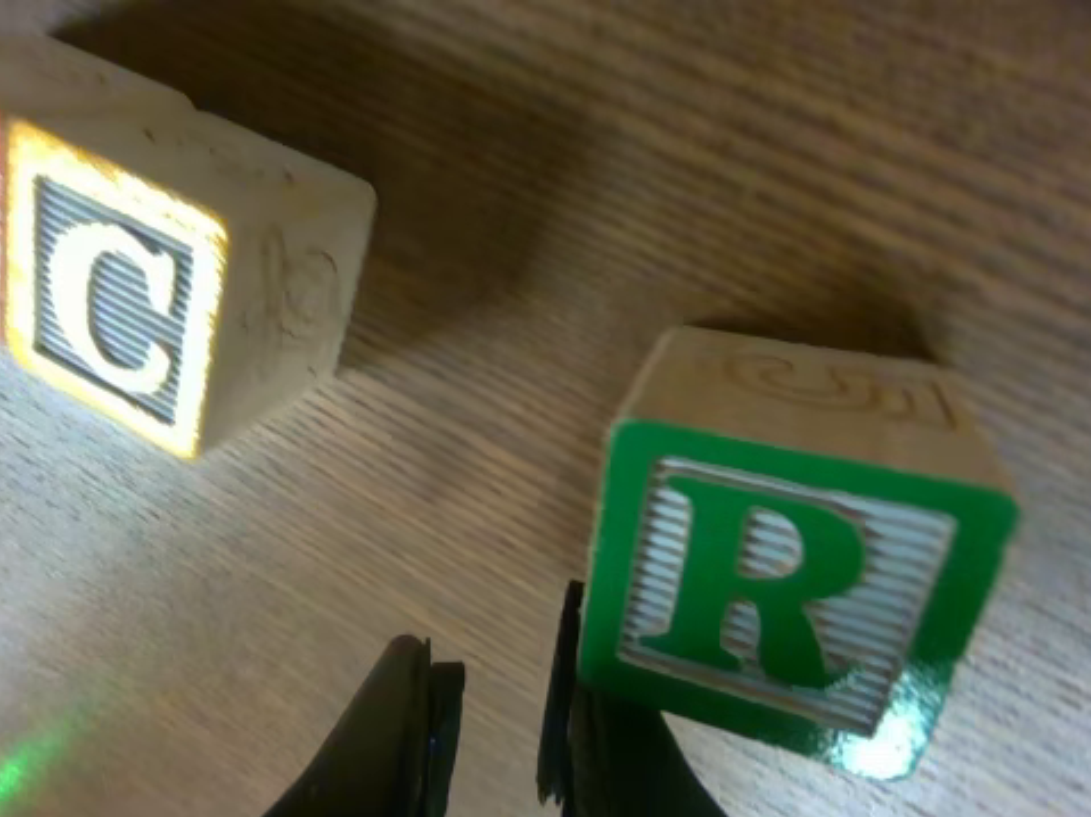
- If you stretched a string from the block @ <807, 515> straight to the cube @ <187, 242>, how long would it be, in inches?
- 2.5 inches
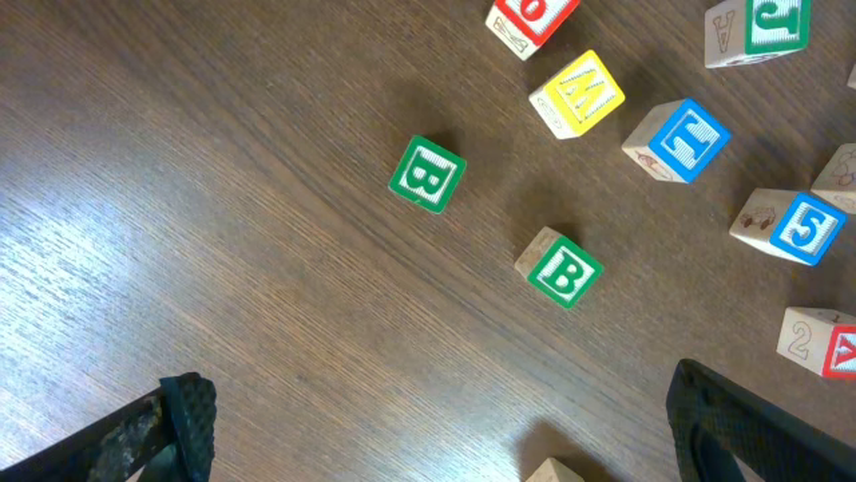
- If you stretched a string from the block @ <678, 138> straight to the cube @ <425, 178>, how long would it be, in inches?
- 5.0 inches
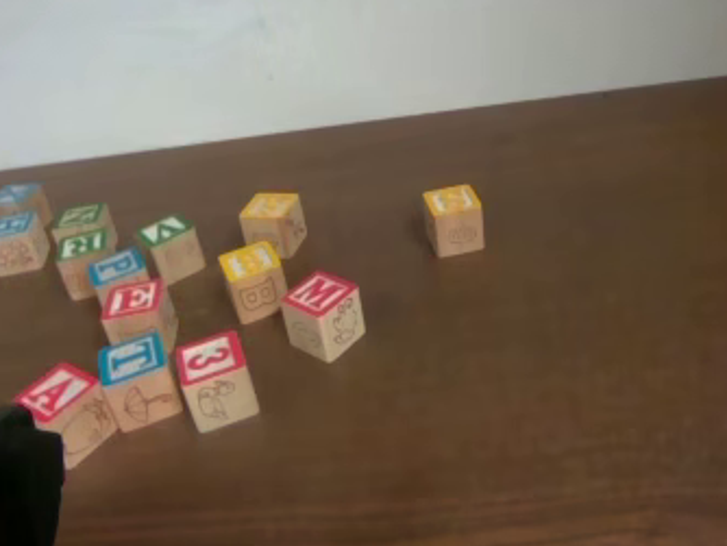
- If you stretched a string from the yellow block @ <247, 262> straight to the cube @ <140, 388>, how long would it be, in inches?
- 3.8 inches
